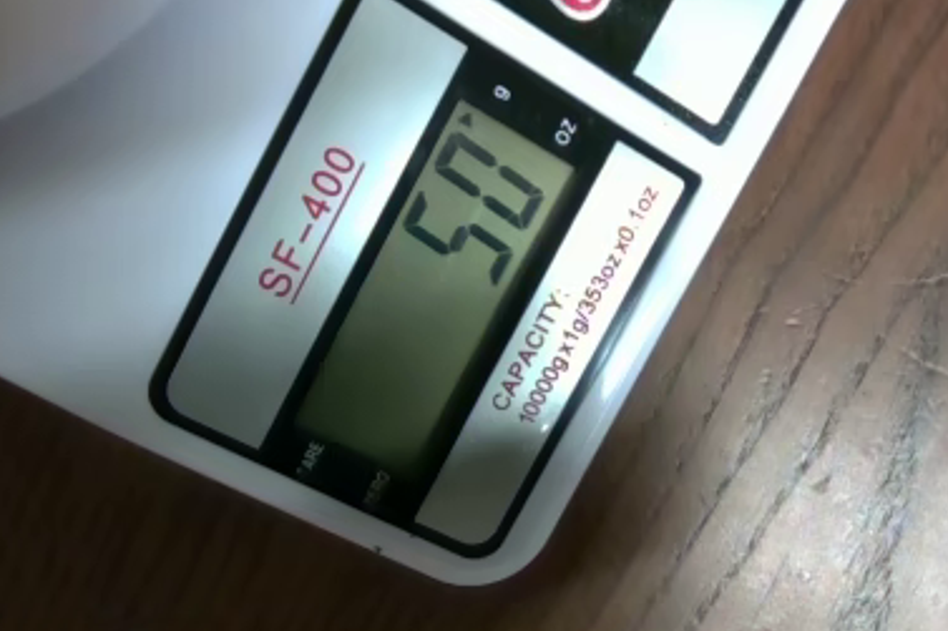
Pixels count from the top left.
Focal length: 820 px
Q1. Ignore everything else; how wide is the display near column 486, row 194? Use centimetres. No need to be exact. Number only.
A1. 2

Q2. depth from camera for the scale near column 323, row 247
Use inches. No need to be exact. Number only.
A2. 5

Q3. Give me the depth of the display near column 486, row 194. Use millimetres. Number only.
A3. 120

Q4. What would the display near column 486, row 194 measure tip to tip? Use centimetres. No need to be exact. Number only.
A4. 5

